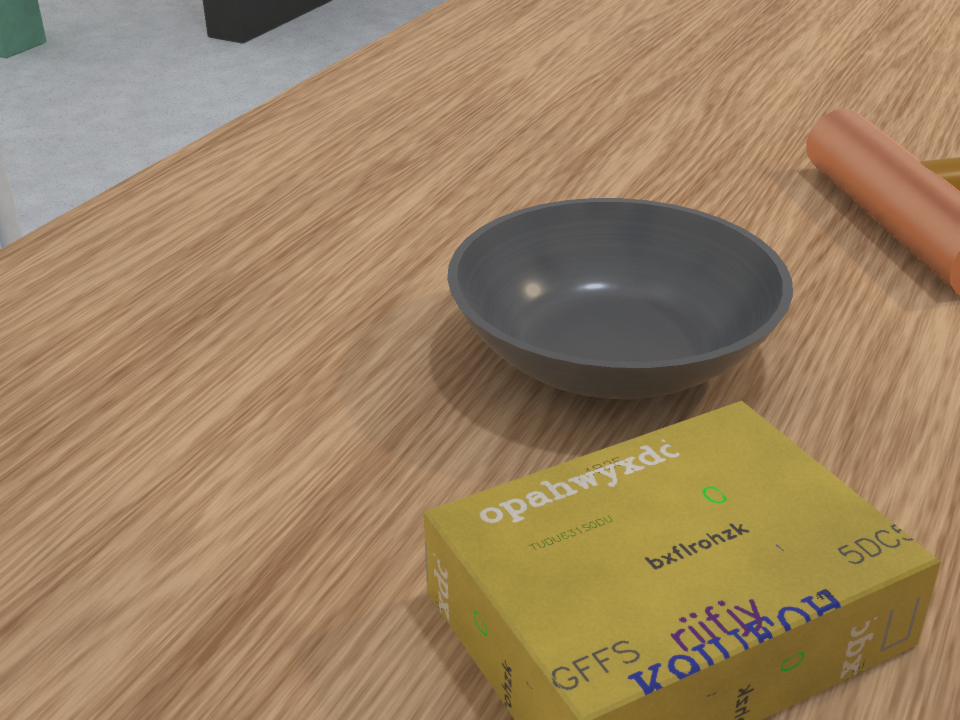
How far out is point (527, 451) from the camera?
337 mm

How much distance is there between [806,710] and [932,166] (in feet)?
0.82

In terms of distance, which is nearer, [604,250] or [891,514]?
[891,514]

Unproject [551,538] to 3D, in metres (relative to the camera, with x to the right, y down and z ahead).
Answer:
(0.016, 0.040, 0.265)

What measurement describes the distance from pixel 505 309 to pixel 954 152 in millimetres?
245

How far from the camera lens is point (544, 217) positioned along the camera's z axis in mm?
401

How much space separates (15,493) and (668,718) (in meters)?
0.19

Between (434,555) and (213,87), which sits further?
(213,87)

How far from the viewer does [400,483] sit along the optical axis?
1.067ft

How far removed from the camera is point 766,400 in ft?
1.17

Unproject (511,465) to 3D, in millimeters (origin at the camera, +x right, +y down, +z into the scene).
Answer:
(9, 30, 331)

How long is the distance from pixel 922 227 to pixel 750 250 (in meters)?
0.07

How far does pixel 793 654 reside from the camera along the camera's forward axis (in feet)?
0.81

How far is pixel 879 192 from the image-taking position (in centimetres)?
43.6

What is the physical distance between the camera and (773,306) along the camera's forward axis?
354mm

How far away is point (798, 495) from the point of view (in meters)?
0.28
